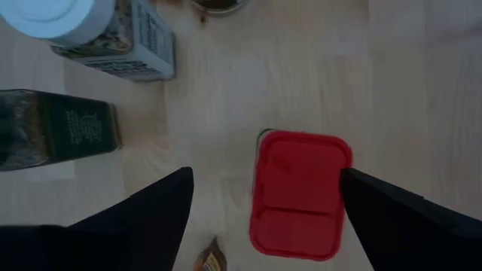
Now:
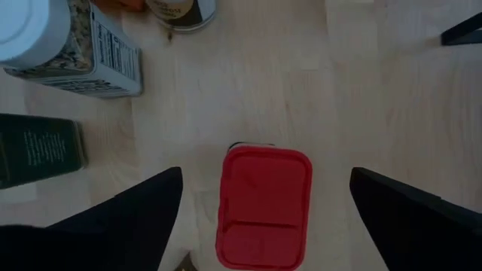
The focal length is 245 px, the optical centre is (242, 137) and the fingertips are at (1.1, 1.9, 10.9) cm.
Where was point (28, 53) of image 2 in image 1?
[75, 31]
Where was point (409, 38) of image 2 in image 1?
[459, 21]
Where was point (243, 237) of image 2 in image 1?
[277, 223]
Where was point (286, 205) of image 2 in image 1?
[323, 192]
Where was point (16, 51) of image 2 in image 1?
[64, 29]
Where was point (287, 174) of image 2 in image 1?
[325, 160]
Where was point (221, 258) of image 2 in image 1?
[255, 243]
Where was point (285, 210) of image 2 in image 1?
[322, 197]
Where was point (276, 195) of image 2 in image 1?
[312, 181]
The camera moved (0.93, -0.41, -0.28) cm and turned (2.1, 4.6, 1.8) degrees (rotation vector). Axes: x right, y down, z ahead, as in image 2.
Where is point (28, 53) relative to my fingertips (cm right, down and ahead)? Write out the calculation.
Same point in image 1: (75, 31)
Lens distortion: small
With the camera's turn undone = (75, 31) rotated by (-2.1, -4.6, -1.8) degrees = (44, 41)
Shift in x = 44 − 28 = 16 px
Pixels from centre = 44 − 242 = -198 px
Depth = (focal length × move right − pixels from centre × move ahead) / shift = (245 × 0.93 − (-198) × (-0.28)) / 16 = (227.85 − 55.44) / 16 = 172.41 / 16 = 10.8 cm
Right of the camera = (x − centre x) × depth / focal length = (28 − 242) × 10.8 / 245 = -9.4 cm
Down from the camera = (y − centre y) × depth / focal length = (53 − 137) × 10.8 / 245 = -3.7 cm
From the fingertips = (right, down, depth) − fingertips = (-9.4, -3.7, 10.8) − (1.1, 1.9, 10.9) = (-10.5, -5.6, -0.1) cm
Between the fingers? no
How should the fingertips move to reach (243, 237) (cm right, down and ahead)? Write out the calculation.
Same point in image 1: (277, 223)
Lens distortion: small
With the camera's turn undone = (277, 223) rotated by (-2.1, -4.6, -1.8) degrees = (260, 232)
Shift in x = 260 − 243 = 17 px
Pixels from centre = 260 − 242 = 18 px
Depth = (focal length × move right − pixels from centre × move ahead) / shift = (245 × 0.93 − 18 × (-0.28)) / 17 = (227.85 − (-5.04)) / 17 = 232.89 / 17 = 13.7 cm
Right of the camera = (x − centre x) × depth / focal length = (243 − 242) × 13.7 / 245 = 0.1 cm
Down from the camera = (y − centre y) × depth / focal length = (237 − 137) × 13.7 / 245 = 5.6 cm
From the fingertips = (right, down, depth) − fingertips = (0.1, 5.6, 13.7) − (1.1, 1.9, 10.9) = (-1.0, 3.7, 2.8) cm
Between the fingers? no
